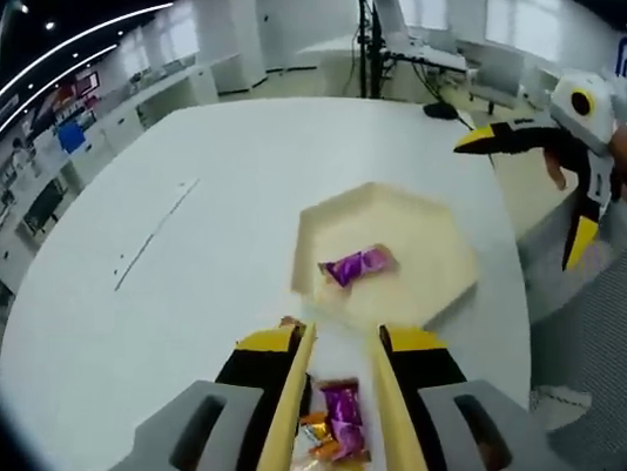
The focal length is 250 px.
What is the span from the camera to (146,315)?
0.274m

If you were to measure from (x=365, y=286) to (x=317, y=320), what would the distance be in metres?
0.065

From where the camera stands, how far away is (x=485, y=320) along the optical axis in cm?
21.4

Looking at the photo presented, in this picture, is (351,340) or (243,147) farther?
(243,147)

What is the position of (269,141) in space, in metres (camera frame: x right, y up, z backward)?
(-0.103, 0.211, -0.531)

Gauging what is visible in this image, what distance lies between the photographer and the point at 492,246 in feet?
0.895

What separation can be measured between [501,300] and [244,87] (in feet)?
14.081

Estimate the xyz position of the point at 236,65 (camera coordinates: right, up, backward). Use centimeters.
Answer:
(-129.8, 265.7, -313.6)

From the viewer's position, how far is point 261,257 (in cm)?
31.8

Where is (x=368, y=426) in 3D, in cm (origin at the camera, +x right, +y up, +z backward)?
(4.4, -17.5, -17.2)

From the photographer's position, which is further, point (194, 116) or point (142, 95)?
point (142, 95)

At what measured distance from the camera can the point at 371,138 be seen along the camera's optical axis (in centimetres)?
48.7

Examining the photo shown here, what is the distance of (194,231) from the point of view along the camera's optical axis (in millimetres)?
367

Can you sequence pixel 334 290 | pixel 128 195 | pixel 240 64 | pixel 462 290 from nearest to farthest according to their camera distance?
pixel 462 290 < pixel 334 290 < pixel 128 195 < pixel 240 64

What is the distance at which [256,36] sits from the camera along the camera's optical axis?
10.352 feet

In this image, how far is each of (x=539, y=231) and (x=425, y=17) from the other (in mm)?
4329

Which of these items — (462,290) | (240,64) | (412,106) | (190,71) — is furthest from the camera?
(240,64)

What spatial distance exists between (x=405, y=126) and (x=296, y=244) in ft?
1.387

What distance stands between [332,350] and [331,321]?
0.033 m

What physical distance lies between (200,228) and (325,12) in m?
4.572

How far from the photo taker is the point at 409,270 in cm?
27.0

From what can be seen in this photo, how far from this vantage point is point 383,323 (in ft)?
0.771
